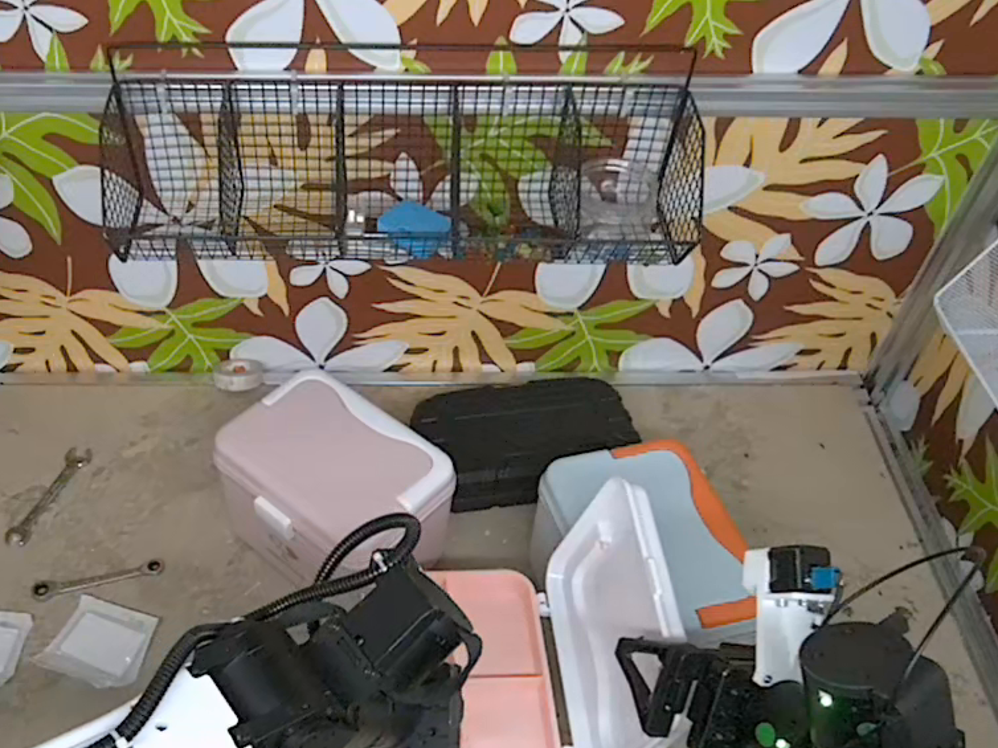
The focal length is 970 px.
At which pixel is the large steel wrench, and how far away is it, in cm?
(15, 535), 108.3 cm
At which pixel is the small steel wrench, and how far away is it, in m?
(41, 592), 1.037 m
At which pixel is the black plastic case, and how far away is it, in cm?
(495, 460), 98.2 cm
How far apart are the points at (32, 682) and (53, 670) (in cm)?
2.4
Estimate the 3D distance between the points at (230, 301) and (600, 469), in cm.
50.9
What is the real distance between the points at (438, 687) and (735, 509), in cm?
58.3
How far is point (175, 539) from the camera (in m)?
1.087
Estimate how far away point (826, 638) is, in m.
0.550
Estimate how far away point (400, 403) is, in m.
1.214
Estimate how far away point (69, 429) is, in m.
1.194
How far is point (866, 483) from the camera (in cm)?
114.2
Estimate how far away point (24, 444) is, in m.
1.170
